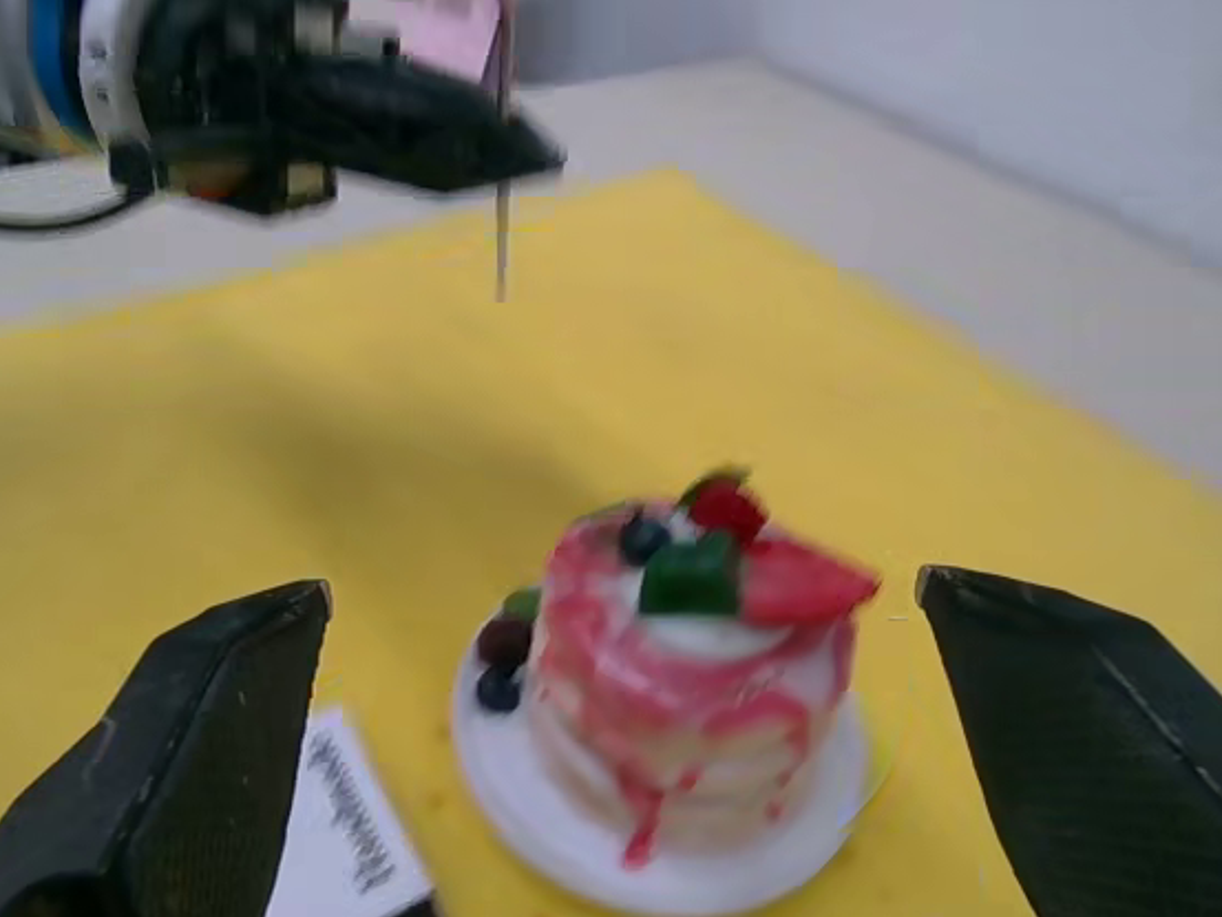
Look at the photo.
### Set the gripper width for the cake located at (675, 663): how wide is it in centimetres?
Maybe 8.9 cm.

